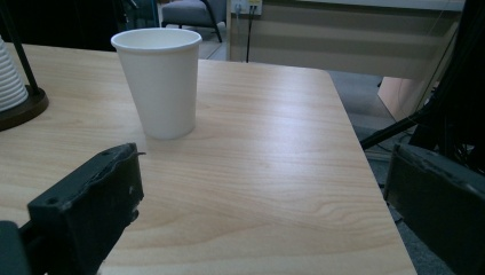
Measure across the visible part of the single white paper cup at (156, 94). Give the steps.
Actual size ≈ 10.9 cm
Edges: (156, 28), (156, 138)
Size in the image = 138 - 28 = 110 px
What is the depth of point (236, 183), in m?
0.200
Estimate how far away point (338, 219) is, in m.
0.176
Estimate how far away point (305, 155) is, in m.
0.236
